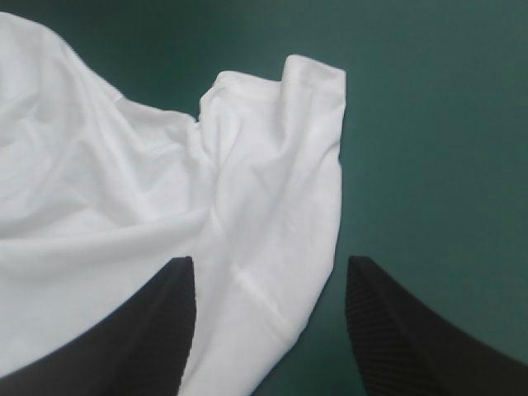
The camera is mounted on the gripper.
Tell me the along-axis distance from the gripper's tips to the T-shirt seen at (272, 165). 19.4 cm.
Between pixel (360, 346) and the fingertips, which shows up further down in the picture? Pixel (360, 346).
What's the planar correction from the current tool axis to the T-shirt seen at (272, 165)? Right: 0.5 cm, down: 2.8 cm.
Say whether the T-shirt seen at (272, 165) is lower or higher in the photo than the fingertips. Higher.
